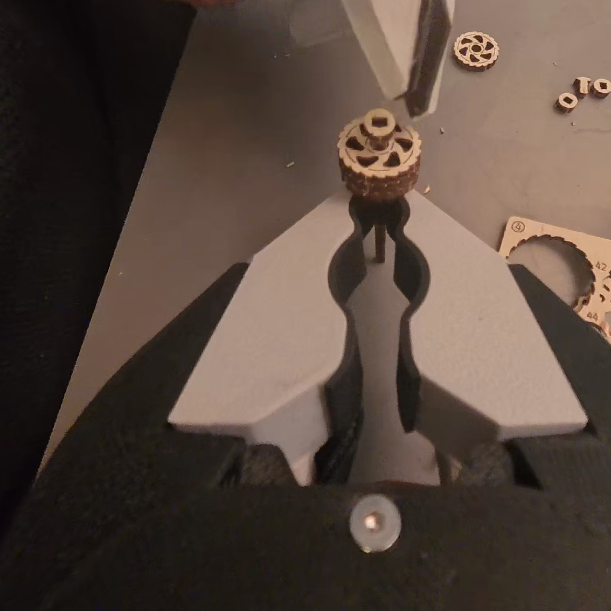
What's the 3D distance pixel [11, 112] to pixel [123, 61]? I need it in inches. Answer: about 3.0 in
What's the z-distance of pixel [11, 112] from the camera? I need it in inches. Answer: about 6.1 in
In this picture, how far from the camera is pixel [123, 61]? I need it in inches. Answer: about 8.3 in
Estimate the distance from the camera to pixel [426, 63]. I need it in inches. Answer: about 3.6 in
the depth at pixel [380, 278]? I need it in inches. Answer: about 6.5 in
What's the depth to pixel [21, 486]? I need it in inches. Answer: about 6.8 in
What is the depth value of pixel [94, 344]? I need it in inches. Answer: about 7.1 in
